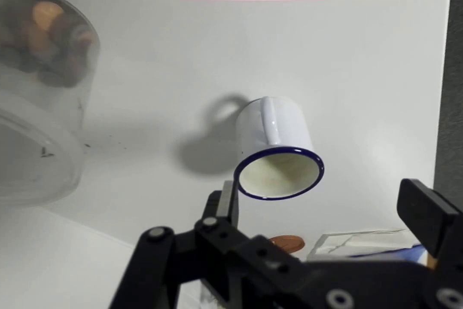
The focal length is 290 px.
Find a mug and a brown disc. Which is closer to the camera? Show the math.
Mug: pixel (278, 172), depth: about 35.1 cm
Brown disc: pixel (290, 243), depth: about 67.8 cm
Depths: 35.1 < 67.8
Answer: mug
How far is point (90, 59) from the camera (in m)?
0.237
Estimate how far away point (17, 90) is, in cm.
14.9
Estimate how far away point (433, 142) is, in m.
0.418
